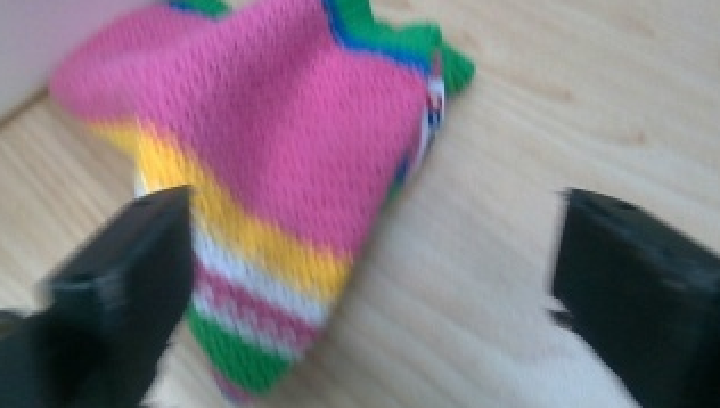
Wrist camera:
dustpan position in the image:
Not visible.
distance camera to the cloth located at 299,137:
16.4 cm.
